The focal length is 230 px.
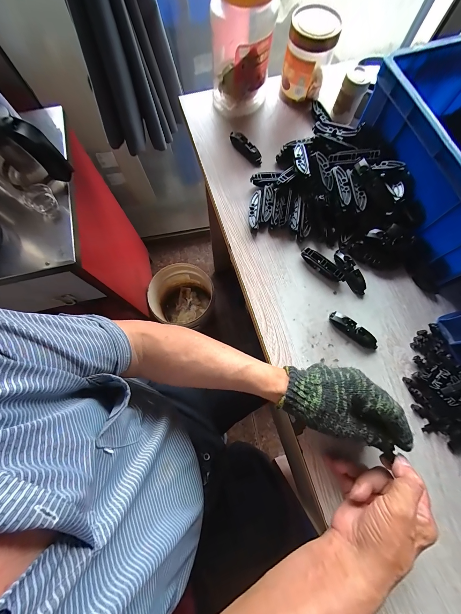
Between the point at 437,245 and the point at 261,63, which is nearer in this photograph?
the point at 437,245

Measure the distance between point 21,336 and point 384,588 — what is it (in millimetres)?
401

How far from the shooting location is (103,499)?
20.8 centimetres

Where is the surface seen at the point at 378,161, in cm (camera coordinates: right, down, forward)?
(23.2, -22.8, 37.5)

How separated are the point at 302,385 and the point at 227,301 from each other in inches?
33.13

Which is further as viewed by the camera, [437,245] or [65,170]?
[65,170]

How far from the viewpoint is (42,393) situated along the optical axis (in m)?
0.202

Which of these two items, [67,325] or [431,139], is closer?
[67,325]

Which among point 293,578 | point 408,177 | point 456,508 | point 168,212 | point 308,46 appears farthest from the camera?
point 168,212

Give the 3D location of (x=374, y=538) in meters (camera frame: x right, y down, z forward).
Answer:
(0.139, 0.225, 0.215)

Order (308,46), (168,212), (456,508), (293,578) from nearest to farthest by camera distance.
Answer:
(293,578) < (456,508) < (308,46) < (168,212)

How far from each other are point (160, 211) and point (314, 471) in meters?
1.335

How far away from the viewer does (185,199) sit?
125.3 centimetres

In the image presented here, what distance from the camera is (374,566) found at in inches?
8.01

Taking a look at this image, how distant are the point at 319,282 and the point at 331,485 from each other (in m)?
0.295

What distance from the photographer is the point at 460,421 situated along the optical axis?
30.9 centimetres

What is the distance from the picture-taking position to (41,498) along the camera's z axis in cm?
14.3

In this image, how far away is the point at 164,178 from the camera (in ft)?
3.656

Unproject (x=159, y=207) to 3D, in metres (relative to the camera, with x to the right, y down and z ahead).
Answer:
(-0.384, -0.531, 1.271)

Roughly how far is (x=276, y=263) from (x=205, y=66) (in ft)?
3.218

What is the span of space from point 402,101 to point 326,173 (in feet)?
0.406

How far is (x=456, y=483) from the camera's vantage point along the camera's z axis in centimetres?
29.9

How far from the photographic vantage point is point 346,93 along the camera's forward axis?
44.2cm
